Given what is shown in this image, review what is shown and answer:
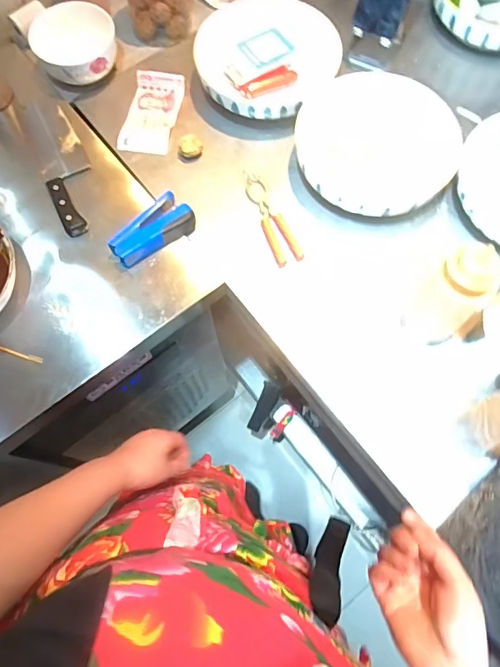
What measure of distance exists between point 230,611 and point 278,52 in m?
0.792

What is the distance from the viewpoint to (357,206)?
2.119ft

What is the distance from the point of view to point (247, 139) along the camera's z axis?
78.6cm

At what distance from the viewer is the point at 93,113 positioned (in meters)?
0.781

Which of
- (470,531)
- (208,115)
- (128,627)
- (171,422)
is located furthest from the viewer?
(171,422)

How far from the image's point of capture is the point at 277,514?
130.6cm

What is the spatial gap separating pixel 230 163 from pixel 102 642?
2.226 ft

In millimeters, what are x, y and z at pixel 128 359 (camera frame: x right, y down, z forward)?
(-169, 36, 659)

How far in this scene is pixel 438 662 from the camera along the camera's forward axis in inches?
14.67

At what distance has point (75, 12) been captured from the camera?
2.502 ft

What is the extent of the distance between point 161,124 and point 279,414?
735 millimetres

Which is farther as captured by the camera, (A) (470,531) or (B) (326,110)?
(B) (326,110)

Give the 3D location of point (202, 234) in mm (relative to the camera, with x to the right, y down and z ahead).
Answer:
(-70, -144, 693)

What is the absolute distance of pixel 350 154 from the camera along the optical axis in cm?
67.3

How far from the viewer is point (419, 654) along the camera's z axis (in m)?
0.383

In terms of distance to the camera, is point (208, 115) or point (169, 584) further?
point (208, 115)

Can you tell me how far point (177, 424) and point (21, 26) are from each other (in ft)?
2.768

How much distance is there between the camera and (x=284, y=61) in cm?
76.2

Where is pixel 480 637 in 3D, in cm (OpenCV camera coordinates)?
(18.1, 23.9, 37.2)

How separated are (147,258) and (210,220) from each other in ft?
0.365

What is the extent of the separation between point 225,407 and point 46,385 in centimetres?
82.2

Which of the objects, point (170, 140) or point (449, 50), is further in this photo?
point (449, 50)

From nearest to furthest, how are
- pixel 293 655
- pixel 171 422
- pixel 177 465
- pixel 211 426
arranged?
pixel 293 655 → pixel 177 465 → pixel 171 422 → pixel 211 426
